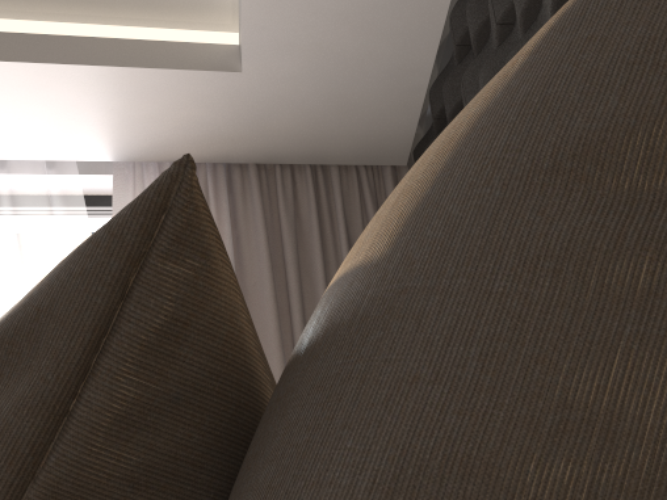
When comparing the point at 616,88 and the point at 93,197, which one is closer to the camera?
the point at 616,88

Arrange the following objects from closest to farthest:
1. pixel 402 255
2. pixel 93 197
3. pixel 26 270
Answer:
pixel 402 255 < pixel 26 270 < pixel 93 197

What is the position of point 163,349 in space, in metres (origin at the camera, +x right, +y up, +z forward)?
(-0.08, -0.05, 0.61)

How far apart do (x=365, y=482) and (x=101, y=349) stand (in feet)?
0.68

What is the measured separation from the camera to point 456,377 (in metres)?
0.45

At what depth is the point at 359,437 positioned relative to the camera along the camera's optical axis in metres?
0.46

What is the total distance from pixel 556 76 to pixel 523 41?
6.87 ft

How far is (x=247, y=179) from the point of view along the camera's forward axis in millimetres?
3859

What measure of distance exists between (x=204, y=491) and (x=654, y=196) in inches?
11.7

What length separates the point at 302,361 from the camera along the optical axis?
1.78 ft

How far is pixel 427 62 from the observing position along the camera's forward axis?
3.38 m

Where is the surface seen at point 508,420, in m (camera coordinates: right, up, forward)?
(0.07, -0.06, 0.43)

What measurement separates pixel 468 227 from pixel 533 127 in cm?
5

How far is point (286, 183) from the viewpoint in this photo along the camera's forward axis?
3.88 metres

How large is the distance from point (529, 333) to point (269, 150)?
11.1ft

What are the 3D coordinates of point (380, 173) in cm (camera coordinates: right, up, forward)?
(16, 26, 401)

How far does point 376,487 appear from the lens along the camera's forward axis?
0.44 m

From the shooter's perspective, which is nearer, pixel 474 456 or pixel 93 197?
pixel 474 456

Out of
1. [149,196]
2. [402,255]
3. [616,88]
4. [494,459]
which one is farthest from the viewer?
[149,196]

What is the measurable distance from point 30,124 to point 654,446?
3.26m

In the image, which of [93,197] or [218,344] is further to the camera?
[93,197]

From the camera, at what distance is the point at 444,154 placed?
535mm

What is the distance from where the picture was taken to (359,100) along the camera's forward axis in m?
3.55
